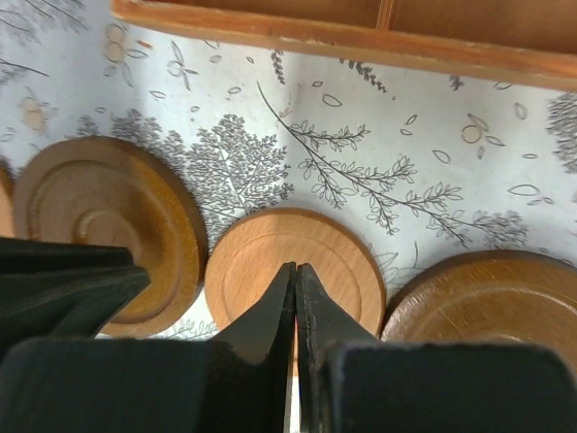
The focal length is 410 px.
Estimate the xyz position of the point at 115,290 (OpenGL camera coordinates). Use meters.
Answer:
(-0.074, -0.031, -0.173)

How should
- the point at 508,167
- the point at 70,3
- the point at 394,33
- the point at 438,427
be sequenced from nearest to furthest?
the point at 438,427, the point at 394,33, the point at 508,167, the point at 70,3

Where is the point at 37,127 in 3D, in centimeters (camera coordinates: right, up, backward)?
(-13.0, 4.6, -21.1)

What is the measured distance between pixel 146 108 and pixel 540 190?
178 mm

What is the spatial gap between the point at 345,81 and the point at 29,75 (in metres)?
0.157

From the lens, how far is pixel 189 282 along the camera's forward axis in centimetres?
20.1

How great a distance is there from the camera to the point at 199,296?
216 mm

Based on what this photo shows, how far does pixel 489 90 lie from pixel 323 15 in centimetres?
7.1

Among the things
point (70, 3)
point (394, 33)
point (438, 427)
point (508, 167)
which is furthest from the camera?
point (70, 3)

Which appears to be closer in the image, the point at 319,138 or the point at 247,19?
the point at 247,19

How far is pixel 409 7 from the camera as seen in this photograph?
150 millimetres

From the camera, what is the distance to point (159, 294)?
211 millimetres

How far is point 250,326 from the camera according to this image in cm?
8.7

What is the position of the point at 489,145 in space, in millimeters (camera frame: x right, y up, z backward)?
(81, 29, -161)

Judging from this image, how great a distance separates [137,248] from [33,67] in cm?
10.3

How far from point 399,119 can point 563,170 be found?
6.8 cm

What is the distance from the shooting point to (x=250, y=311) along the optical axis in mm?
96

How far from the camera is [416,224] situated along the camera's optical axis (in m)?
0.177

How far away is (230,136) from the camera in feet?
0.612

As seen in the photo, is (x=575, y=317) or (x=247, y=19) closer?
(x=247, y=19)

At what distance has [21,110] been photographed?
21.1cm

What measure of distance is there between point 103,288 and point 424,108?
151mm

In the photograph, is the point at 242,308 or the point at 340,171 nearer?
the point at 340,171
